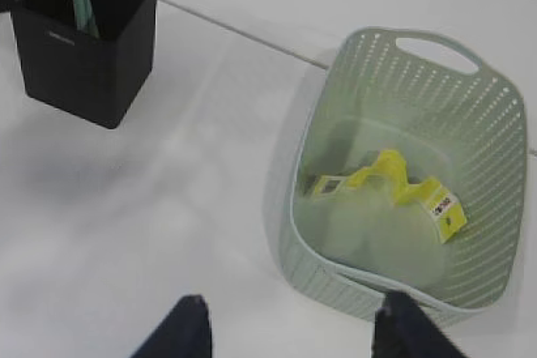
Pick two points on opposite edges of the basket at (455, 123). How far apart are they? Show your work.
Actual size ≈ 16.8 cm
Edges: (297, 160), (525, 196)
Size in the image = sqrt((525 - 297)^2 + (196 - 160)^2) = 231 px
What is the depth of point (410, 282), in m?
0.479
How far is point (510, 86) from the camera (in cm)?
48.9
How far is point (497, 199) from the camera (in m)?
0.469
